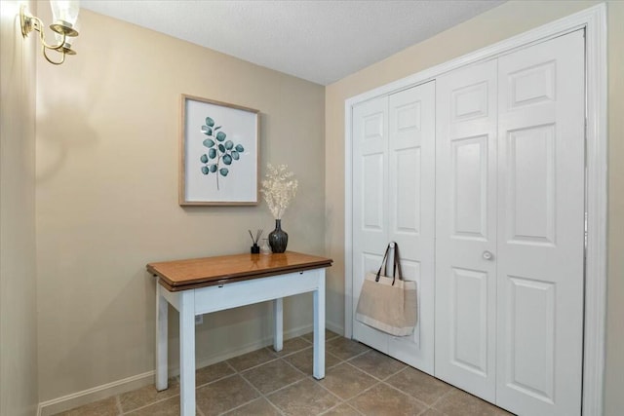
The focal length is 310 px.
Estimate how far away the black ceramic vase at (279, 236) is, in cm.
238.1
